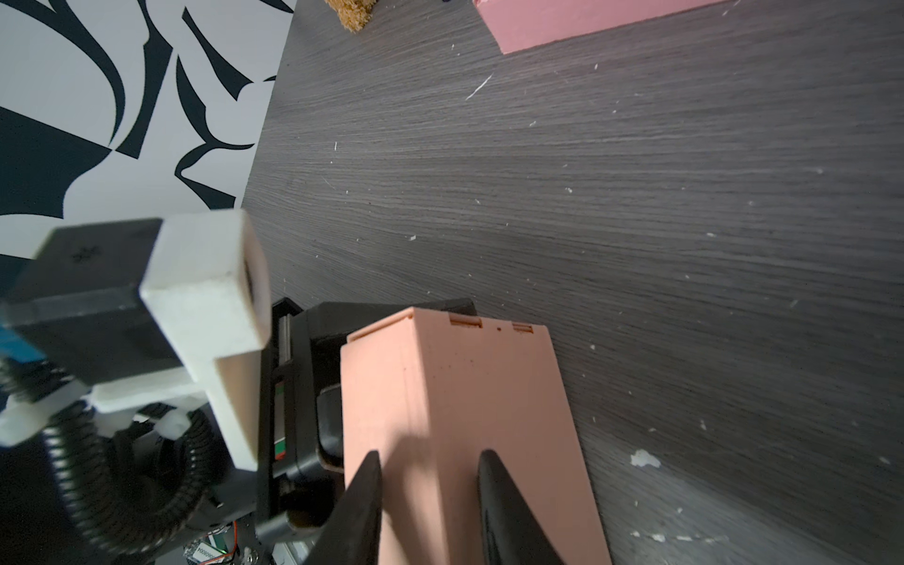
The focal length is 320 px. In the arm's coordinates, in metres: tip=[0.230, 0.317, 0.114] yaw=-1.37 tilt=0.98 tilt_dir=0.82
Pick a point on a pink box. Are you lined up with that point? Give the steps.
Pink box: pixel (453, 389)
Where the gripper would land if it went straight down: (427, 466)
Offset right in the image ≈ 0.004 m
Offset up in the image ≈ 0.021 m
Image right, in the arm's axes = (cos(yaw), sin(yaw)) = (cos(-1.37), sin(-1.37)) = (0.199, -0.980)
Image up, in the arm's axes = (-sin(yaw), cos(yaw)) = (0.980, 0.199)
Move = offset right × image right + offset up × image up = 0.004 × (0.199, -0.980) + 0.021 × (0.980, 0.199) = (0.021, 0.000) m
New position = tip + move = (0.230, 0.317) + (0.021, 0.000) = (0.251, 0.317) m
Distance to move = √(0.021² + 0.000²) = 0.021 m
Lined up (within 0.02 m)? 0.021 ≥ 0.02, so no
